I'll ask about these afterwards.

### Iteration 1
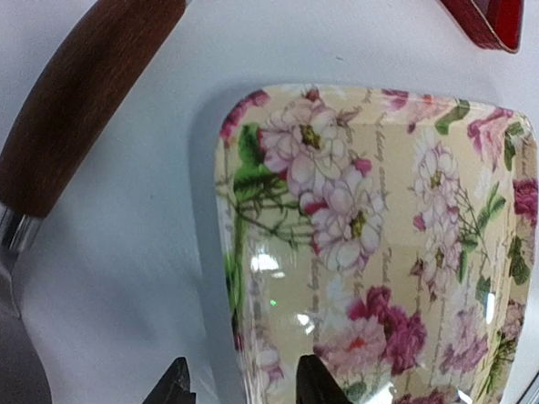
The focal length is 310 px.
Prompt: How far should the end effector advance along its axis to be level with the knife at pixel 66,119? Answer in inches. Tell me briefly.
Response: Approx. 0.4 in.


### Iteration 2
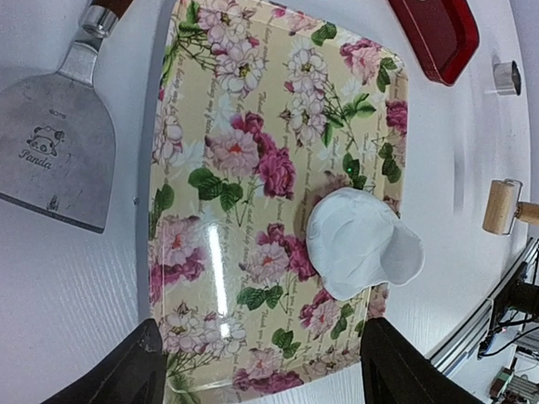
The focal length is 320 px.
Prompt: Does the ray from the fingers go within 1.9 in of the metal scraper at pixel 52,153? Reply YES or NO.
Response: NO

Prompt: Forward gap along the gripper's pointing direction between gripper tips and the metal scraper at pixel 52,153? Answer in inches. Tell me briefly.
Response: Roughly 2.5 in.

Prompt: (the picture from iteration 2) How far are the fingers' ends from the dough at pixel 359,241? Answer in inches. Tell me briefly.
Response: Something like 6.4 in.

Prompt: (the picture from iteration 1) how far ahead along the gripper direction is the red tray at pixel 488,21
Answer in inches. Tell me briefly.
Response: I'd say 3.7 in.

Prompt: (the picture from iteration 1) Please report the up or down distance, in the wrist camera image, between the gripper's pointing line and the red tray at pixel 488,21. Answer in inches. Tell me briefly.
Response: Estimate: 5.4 in up.

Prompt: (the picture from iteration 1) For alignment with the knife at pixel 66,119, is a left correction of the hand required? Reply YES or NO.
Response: YES

